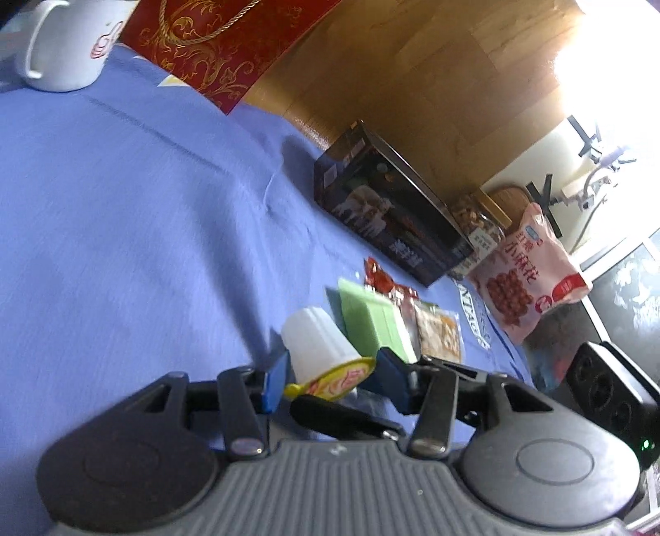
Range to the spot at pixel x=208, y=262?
about 6.2 inches
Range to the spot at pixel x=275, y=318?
about 6.7 inches
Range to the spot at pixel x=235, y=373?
about 3.7 inches
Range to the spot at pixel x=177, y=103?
about 8.3 inches
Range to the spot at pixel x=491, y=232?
about 18.5 inches
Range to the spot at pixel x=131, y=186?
about 5.6 inches
